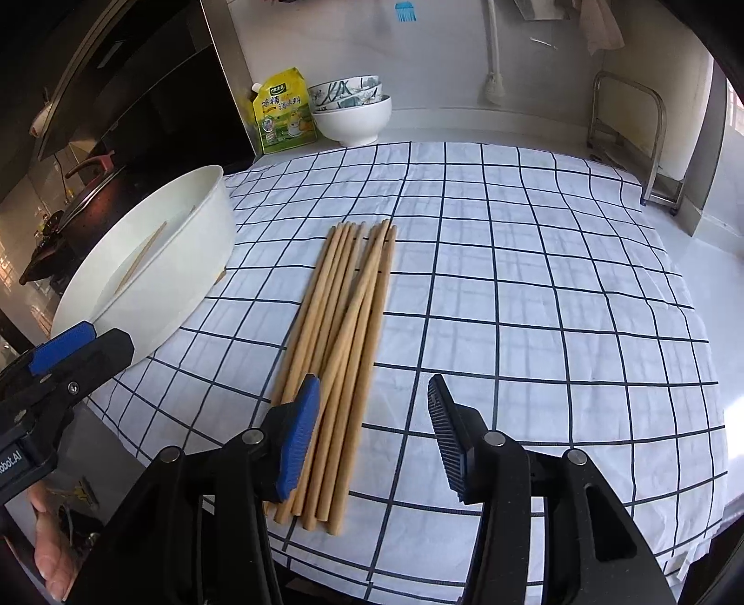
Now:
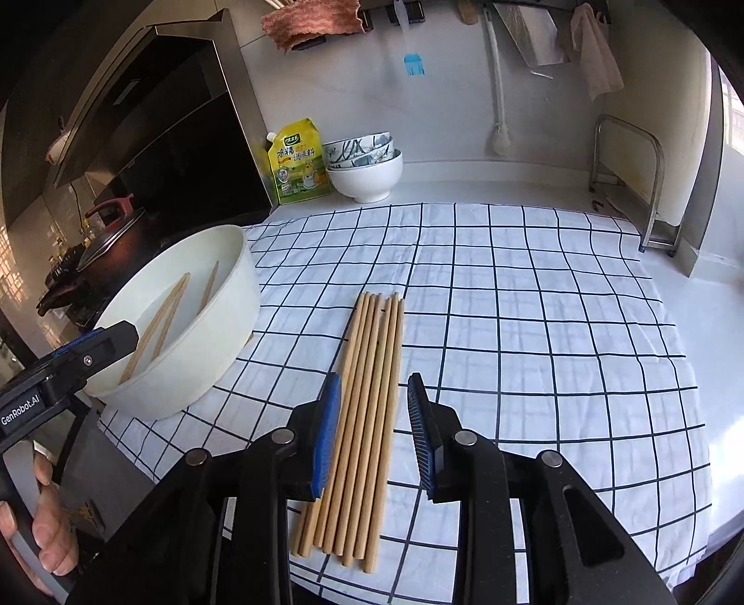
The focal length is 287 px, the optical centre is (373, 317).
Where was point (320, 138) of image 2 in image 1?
[306, 85]
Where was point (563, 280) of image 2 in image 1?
[563, 217]
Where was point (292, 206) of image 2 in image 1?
[276, 155]
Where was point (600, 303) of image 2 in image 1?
[603, 243]
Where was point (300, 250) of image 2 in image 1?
[281, 190]
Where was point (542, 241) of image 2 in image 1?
[538, 181]
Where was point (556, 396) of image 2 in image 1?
[562, 331]
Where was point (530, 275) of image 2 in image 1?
[526, 210]
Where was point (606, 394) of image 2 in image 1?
[617, 334]
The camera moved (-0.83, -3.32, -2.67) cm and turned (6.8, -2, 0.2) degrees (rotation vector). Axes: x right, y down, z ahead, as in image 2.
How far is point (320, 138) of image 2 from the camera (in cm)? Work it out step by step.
Same point in image 1: (306, 85)
Lens distortion: too large to triangulate
Estimated depth ≈ 49.8 cm
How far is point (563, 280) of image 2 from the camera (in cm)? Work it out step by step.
Same point in image 1: (563, 217)
Lens distortion: too large to triangulate
Estimated depth ≈ 25.9 cm
